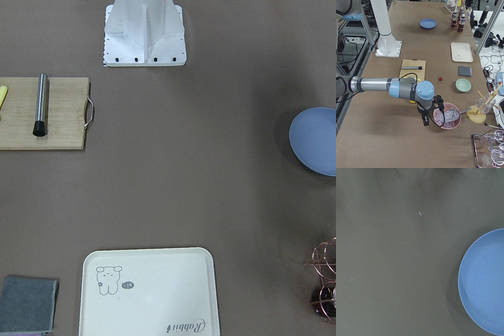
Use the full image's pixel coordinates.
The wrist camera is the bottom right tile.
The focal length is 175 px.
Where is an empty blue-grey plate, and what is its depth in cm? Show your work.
Location: (497, 285)
Edges: (494, 230), (494, 334)
Apparent span = 334 - 230 = 104 px
Real span ≈ 21.2 cm
Depth = focal length × real span / apparent span = 175 × 21.2 / 104 = 35.7 cm
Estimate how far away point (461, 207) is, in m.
0.388
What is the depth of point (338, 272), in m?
0.357
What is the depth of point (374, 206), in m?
0.371
